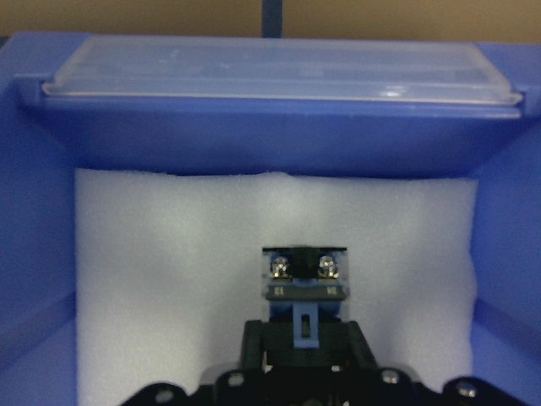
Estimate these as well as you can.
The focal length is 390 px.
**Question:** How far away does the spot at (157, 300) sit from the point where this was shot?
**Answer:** around 17.5 centimeters

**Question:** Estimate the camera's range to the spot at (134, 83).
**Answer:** around 13.6 centimeters

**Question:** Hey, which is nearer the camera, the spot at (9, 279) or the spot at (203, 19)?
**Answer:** the spot at (9, 279)

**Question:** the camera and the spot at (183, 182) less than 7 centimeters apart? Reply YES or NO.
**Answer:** NO

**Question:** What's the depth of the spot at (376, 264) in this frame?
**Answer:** around 17.6 centimeters

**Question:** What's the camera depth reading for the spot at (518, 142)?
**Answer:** around 15.0 centimeters

